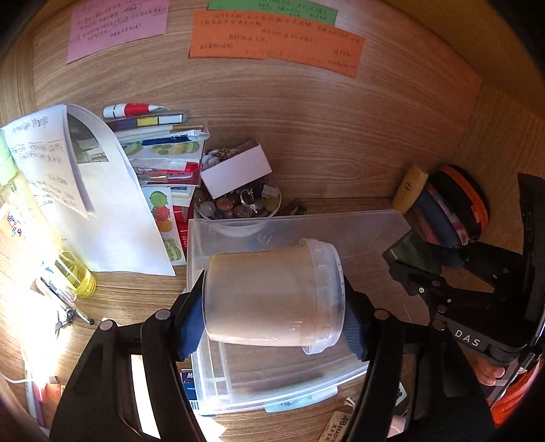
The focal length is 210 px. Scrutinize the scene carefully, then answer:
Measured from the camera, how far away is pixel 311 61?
0.19 m

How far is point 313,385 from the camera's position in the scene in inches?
4.04

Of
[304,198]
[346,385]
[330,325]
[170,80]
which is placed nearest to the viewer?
[330,325]

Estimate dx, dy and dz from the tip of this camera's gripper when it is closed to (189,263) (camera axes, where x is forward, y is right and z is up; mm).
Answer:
(20, -64, 1)

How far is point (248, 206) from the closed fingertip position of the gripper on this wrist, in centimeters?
11.2

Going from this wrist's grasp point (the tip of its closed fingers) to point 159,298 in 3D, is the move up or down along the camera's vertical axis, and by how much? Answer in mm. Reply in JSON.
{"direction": "down", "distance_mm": 52}

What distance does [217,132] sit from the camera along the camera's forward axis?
0.24m

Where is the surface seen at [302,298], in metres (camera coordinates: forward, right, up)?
(0.089, 0.014, -0.035)

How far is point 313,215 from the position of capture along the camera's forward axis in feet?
0.70

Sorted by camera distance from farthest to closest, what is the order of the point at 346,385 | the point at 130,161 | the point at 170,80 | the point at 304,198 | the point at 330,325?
the point at 304,198
the point at 170,80
the point at 346,385
the point at 130,161
the point at 330,325

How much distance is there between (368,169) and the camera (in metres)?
0.33

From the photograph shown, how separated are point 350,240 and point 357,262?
0.03 metres

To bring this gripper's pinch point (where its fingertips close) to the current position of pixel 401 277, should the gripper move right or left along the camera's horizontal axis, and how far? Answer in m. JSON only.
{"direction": "right", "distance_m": 0.111}

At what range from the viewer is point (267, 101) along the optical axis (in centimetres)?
22.7

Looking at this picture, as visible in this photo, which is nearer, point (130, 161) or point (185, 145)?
point (130, 161)

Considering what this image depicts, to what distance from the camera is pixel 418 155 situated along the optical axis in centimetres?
32.2

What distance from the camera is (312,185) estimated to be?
33.3 centimetres

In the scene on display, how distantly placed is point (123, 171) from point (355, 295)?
15.7cm

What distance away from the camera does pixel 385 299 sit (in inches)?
9.06

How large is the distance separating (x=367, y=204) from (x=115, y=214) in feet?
1.26

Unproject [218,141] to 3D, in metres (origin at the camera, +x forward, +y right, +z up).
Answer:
(0.252, -0.071, 0.101)

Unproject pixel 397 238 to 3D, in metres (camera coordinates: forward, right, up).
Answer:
(0.242, 0.166, -0.024)

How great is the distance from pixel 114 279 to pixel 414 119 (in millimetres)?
504

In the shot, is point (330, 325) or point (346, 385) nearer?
point (330, 325)

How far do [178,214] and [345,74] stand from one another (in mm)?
260

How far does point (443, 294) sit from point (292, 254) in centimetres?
11.7

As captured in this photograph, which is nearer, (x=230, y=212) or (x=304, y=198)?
(x=230, y=212)
